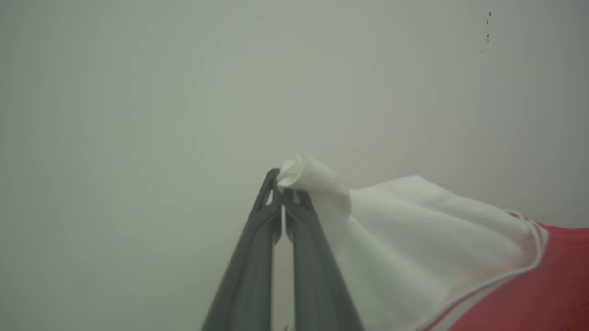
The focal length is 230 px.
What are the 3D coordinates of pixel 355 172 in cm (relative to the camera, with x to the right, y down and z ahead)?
(7.7, 1.8, 28.2)

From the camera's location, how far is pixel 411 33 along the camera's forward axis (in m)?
0.318

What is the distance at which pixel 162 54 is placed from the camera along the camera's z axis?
27.9 centimetres

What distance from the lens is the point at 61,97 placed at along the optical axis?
266 mm

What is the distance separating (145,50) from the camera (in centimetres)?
28.0

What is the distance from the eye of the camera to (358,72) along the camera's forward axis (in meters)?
0.278

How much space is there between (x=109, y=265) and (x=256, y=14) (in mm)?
375

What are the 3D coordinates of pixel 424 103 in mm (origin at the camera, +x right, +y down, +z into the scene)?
(163, -68, 281)

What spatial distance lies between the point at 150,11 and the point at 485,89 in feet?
1.462

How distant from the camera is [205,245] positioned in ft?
0.917

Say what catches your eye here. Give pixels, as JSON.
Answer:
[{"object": "red jersey T-shirt", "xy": [557, 285]}]

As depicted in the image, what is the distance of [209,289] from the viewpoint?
11.21 inches

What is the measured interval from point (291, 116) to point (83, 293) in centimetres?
35.5

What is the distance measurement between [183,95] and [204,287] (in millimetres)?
240

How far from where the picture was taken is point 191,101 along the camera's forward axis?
0.268 metres
